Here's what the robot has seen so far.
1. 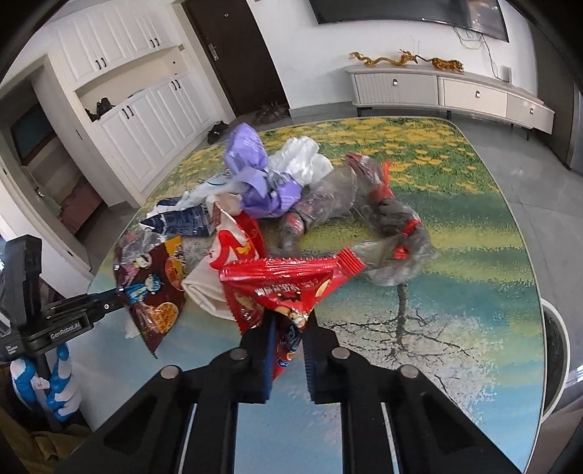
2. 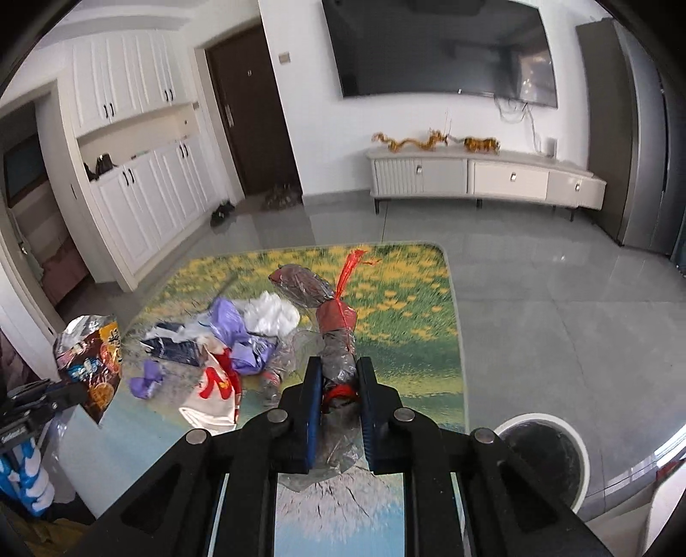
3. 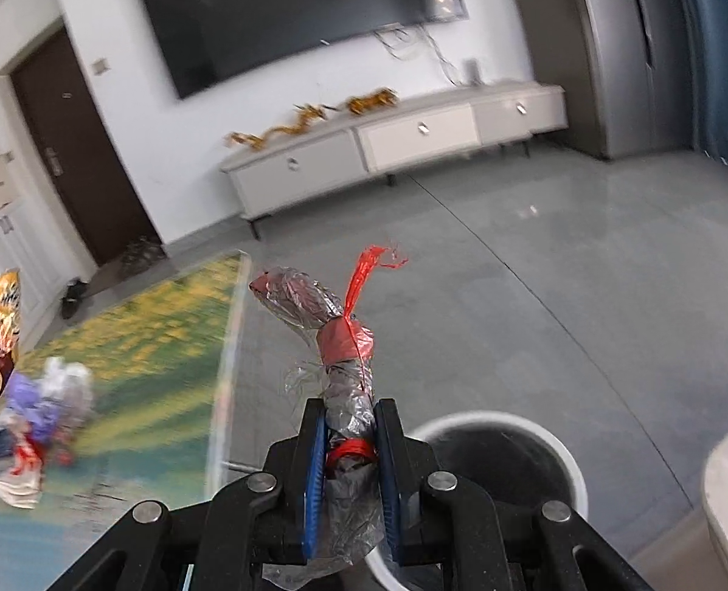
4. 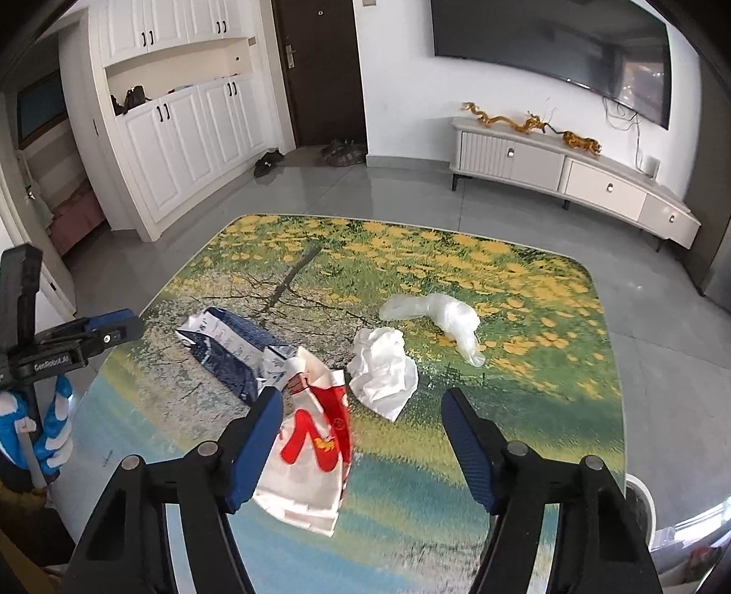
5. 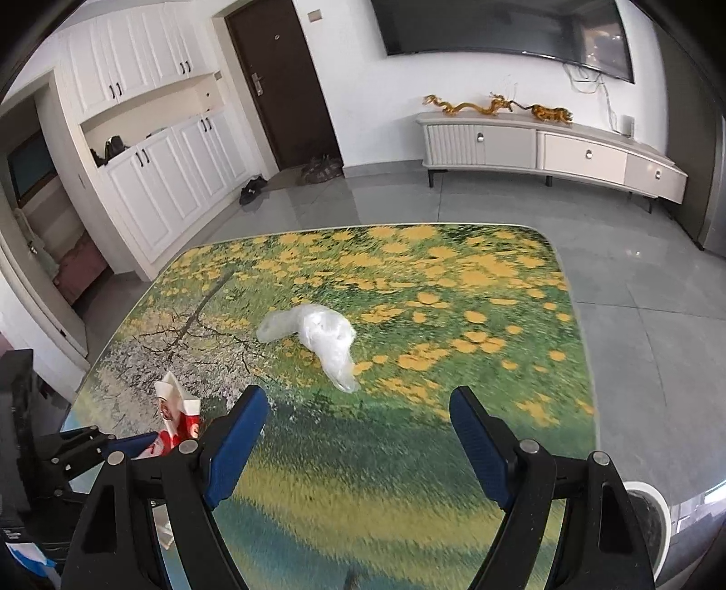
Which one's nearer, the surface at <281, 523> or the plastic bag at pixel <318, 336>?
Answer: surface at <281, 523>
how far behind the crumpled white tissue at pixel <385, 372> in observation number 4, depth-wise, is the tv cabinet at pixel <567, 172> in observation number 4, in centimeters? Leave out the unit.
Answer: 95.4
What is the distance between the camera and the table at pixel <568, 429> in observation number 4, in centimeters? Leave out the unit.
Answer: 17.6
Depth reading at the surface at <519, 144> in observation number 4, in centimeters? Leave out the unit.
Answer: 118.8
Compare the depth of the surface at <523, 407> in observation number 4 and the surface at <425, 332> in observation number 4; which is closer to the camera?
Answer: surface at <523, 407> in observation number 4
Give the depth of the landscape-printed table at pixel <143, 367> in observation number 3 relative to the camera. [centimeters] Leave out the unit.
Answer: 35.4
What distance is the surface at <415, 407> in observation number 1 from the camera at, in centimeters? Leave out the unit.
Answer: 4.6
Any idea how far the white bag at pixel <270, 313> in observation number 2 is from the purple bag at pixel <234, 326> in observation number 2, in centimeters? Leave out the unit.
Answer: 4.6
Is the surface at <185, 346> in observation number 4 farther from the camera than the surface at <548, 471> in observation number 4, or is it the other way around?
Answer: surface at <185, 346> in observation number 4
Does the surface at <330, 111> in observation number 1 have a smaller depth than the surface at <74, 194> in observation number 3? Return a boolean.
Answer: True
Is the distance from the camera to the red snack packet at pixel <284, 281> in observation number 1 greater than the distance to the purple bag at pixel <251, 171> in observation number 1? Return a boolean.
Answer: False
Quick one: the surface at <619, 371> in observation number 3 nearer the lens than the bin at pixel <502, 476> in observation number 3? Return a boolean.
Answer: False
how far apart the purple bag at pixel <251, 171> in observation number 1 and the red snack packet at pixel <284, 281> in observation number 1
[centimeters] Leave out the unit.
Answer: 12.3
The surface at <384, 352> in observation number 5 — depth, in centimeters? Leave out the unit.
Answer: 20.0
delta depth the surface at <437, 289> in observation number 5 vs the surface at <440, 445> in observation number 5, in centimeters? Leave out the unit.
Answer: 8.7
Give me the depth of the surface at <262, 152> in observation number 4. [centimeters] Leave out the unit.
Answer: 235.1
